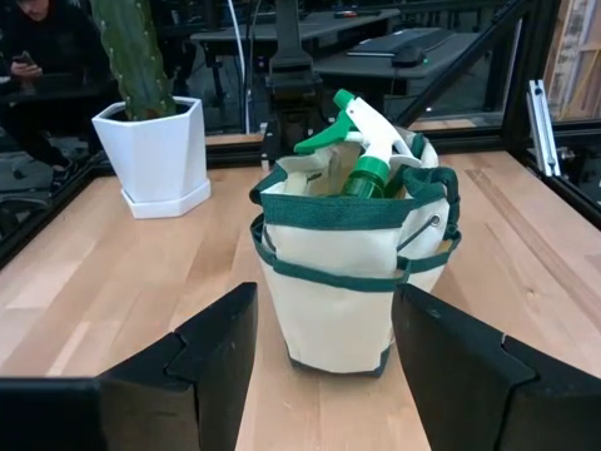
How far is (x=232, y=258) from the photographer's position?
1.546 feet

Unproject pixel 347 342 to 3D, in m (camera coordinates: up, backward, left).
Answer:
(-0.083, -0.289, -0.033)

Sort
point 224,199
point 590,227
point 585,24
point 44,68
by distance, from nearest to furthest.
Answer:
1. point 590,227
2. point 224,199
3. point 44,68
4. point 585,24

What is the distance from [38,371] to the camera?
34.2cm

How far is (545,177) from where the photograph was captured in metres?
0.60

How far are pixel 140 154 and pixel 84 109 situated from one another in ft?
6.75

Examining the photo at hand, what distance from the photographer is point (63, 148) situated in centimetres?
260.3

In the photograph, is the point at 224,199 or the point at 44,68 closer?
the point at 224,199

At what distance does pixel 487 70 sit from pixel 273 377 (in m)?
3.35

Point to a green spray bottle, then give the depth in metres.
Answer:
(364, 158), 0.332 metres

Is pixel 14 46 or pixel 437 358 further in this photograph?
pixel 14 46

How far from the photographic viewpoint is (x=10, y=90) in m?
1.78

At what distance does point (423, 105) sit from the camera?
648mm

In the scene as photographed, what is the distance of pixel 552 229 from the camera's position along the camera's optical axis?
48.0 cm

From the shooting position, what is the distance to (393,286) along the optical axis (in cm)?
25.7

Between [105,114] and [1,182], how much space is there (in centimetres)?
296.1

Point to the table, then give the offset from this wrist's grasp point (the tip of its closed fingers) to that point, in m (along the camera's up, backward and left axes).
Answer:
(53,87), offset (0.634, -1.641, 1.103)

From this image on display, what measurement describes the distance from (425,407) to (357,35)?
135.8 centimetres

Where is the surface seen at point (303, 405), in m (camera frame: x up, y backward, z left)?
(-0.135, -0.303, -0.002)
